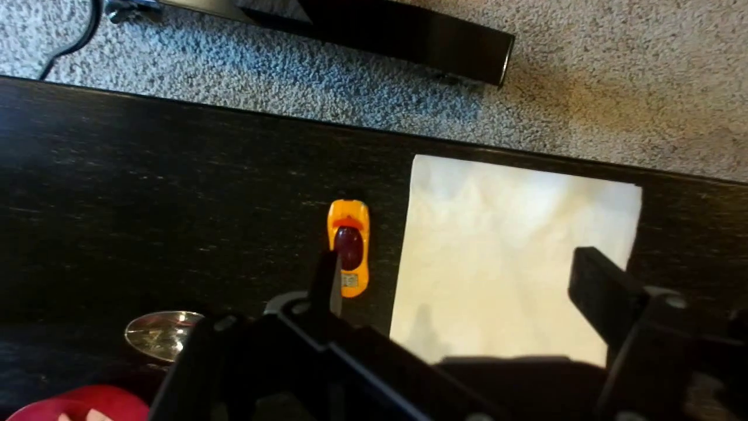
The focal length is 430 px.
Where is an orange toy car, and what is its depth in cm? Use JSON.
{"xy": [346, 215], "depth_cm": 30.9}
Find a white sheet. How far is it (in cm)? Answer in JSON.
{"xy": [499, 223], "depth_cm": 31.5}
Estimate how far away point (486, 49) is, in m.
0.573
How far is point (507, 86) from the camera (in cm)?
69.4
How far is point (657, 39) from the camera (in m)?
0.670
